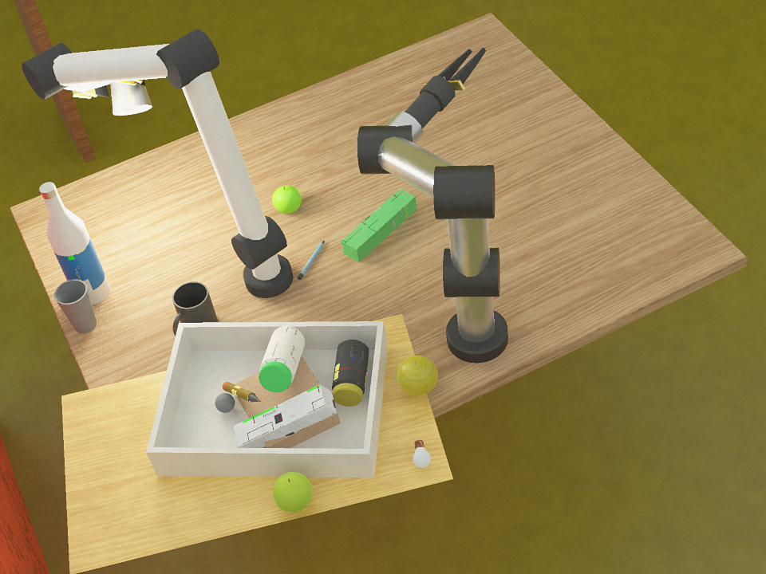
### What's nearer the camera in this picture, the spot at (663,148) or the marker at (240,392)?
the marker at (240,392)

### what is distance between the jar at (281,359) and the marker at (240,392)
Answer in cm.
10 centimetres

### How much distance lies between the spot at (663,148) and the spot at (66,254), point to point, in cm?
186 centimetres

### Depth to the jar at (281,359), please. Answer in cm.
218 centimetres

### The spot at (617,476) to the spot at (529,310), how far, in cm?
64 centimetres

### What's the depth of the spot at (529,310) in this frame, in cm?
236 centimetres

